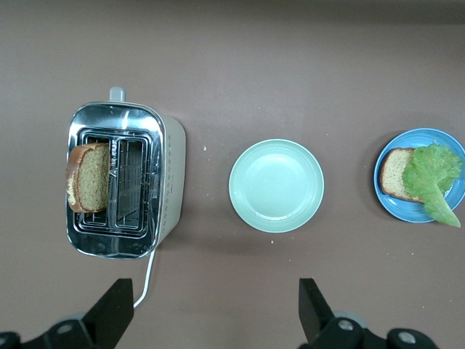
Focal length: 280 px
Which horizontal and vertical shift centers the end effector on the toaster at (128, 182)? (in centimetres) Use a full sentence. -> The gripper is lined up with the toaster at (128, 182) once it moves 16.6 cm to the left and 2.9 cm up.
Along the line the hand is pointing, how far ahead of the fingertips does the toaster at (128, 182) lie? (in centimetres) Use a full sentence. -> Measured along the approach axis, the fingertips are short of the toaster at (128, 182) by 30.0 cm.
